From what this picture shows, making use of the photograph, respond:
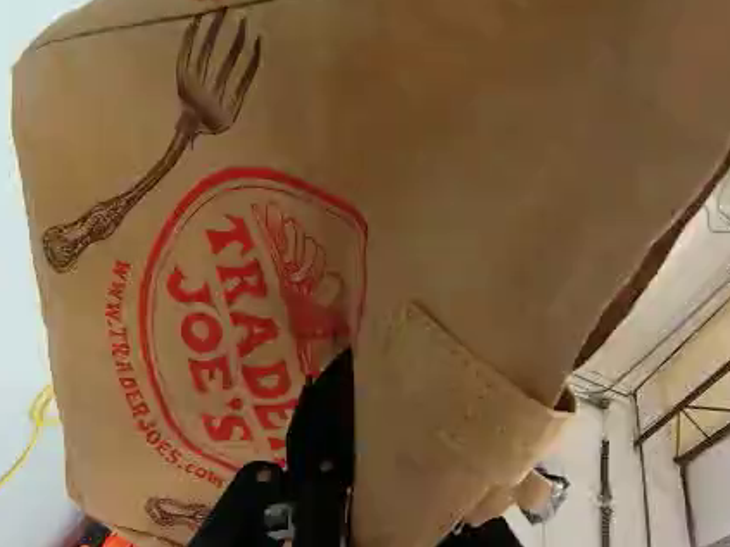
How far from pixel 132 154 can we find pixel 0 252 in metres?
0.999

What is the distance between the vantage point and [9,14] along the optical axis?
0.729m

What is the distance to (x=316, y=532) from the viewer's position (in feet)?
0.335

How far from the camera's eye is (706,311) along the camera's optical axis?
5097 mm

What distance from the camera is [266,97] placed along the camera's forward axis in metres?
0.107

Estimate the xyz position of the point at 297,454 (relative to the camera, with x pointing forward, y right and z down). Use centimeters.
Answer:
(13.0, -2.2, 6.0)

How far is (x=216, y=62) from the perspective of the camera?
10.7 cm

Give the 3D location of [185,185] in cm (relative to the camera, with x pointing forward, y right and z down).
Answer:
(11.7, -5.1, -2.5)

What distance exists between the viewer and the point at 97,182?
0.426 ft

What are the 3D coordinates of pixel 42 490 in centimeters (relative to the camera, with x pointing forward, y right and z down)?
(113.3, -95.6, 64.2)

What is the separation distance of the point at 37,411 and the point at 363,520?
131.1cm

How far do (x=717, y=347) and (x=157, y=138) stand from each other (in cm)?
639.6

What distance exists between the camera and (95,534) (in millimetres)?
1279

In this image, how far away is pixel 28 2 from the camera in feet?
2.473

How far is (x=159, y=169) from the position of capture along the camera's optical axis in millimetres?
120
